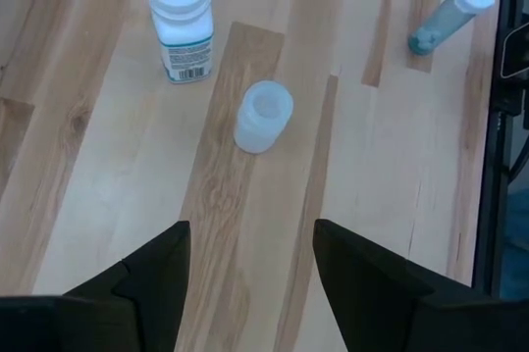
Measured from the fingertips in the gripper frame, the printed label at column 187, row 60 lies 0.035 metres to the left, 0.058 metres up and 0.143 metres forward.
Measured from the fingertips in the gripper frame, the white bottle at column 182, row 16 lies 0.034 metres to the left, 0.082 metres up and 0.110 metres forward.
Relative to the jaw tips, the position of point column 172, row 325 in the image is lower.
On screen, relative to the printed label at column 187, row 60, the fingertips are lower.
